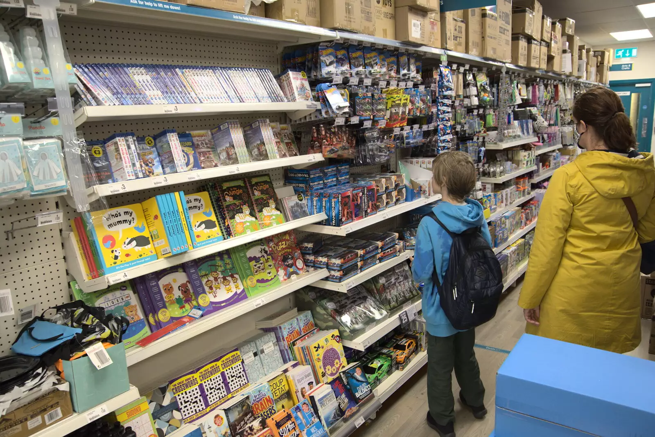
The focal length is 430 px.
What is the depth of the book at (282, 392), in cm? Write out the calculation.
Edge pixels: (276, 375), (287, 409)
True size ≈ 19.9 cm
Size in the image = √((287 - 276)² + (409 - 375)²) = 36 px
Depth = focal length × true size / size in the image = 430 × 19.9 / 36 = 237.7 cm
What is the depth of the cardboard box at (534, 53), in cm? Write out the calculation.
Edge pixels: (534, 39), (532, 67)
True size ≈ 33.3 cm
Size in the image = √((534 - 532)² + (67 - 39)²) = 28 px
Depth = focal length × true size / size in the image = 430 × 33.3 / 28 = 511.4 cm
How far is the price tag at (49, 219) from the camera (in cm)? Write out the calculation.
Edge pixels: (36, 220), (63, 216)
True size ≈ 9.4 cm
Size in the image = √((63 - 36)² + (220 - 216)²) = 27 px
Depth = focal length × true size / size in the image = 430 × 9.4 / 27 = 149.7 cm
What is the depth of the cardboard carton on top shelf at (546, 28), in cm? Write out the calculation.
Edge pixels: (547, 16), (545, 41)
True size ≈ 32.7 cm
Size in the image = √((547 - 545)² + (41 - 16)²) = 25 px
Depth = focal length × true size / size in the image = 430 × 32.7 / 25 = 562.4 cm
